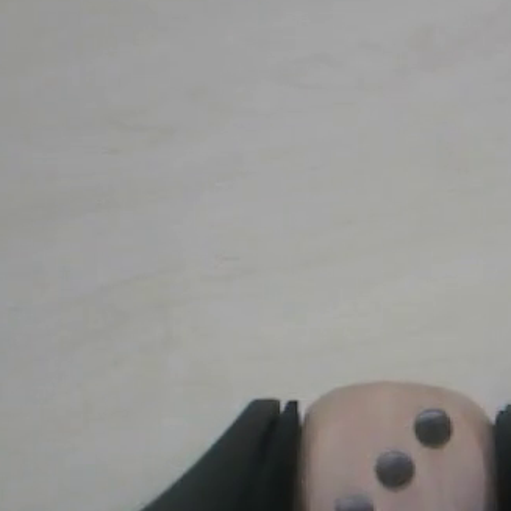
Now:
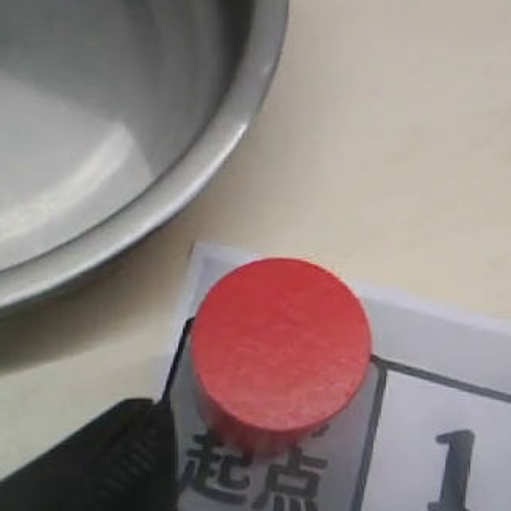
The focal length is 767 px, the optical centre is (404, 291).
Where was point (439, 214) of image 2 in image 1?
out of view
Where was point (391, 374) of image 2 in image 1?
out of view
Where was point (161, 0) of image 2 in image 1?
out of view
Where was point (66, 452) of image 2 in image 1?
on the gripper
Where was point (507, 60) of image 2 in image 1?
out of view
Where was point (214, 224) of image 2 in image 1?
out of view
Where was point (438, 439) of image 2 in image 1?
out of view
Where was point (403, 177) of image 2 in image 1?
out of view
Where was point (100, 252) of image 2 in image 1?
out of view
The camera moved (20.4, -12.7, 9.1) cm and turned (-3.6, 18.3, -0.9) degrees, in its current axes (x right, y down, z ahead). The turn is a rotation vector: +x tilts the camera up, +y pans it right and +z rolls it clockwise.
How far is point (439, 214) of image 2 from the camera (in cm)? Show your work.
Same point in image 1: out of view, so can't triangulate
Estimated depth: about 21.8 cm
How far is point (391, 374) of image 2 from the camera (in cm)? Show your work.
Same point in image 1: out of view, so can't triangulate
Estimated depth: about 20.0 cm
